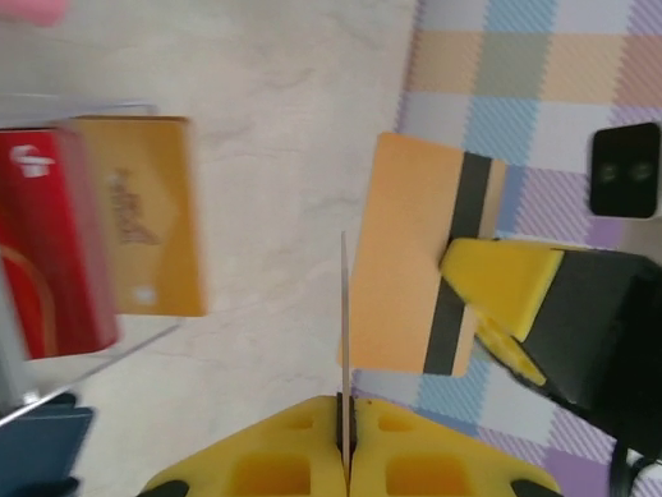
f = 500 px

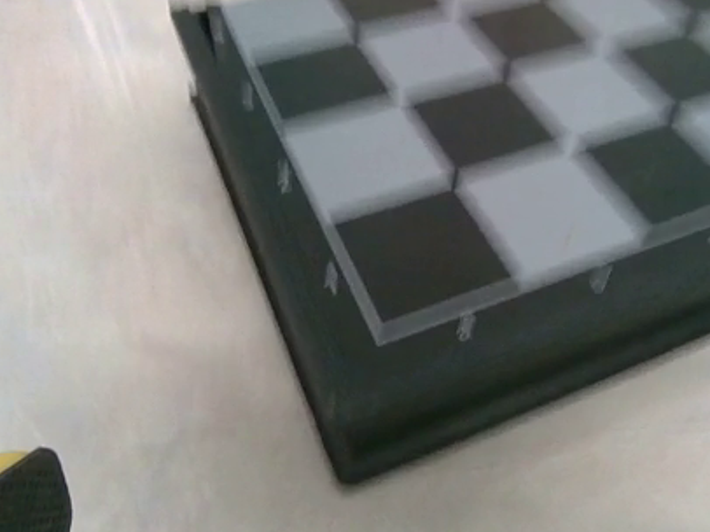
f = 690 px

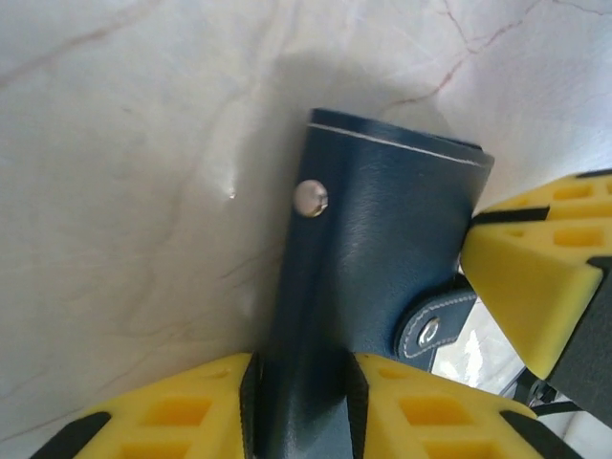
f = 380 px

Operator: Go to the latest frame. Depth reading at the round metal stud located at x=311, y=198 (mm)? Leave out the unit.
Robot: 69
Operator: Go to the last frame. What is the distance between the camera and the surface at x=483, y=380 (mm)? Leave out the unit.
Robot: 231
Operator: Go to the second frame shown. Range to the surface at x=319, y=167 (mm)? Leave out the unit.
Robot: 204
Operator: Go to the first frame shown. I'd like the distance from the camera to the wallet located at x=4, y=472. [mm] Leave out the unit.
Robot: 226
